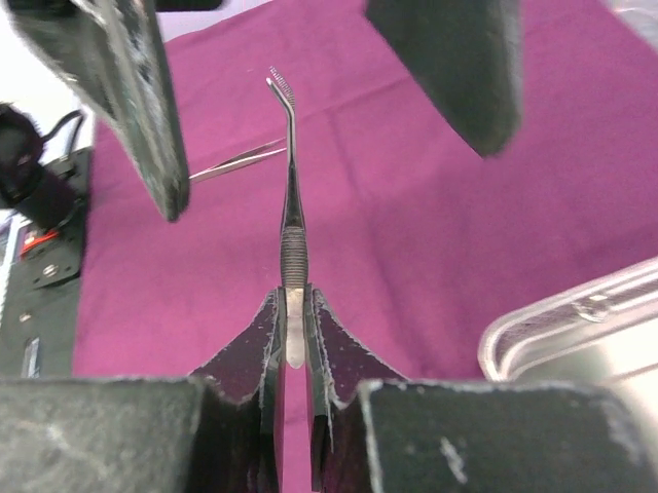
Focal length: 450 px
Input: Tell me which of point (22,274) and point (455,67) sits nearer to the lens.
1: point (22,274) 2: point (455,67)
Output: 2
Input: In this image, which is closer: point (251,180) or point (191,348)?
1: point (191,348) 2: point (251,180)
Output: 1
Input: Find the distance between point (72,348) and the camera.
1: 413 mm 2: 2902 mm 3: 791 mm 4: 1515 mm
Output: 1
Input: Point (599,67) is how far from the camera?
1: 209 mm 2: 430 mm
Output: 2
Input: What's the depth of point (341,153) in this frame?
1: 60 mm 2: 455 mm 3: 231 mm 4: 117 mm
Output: 2
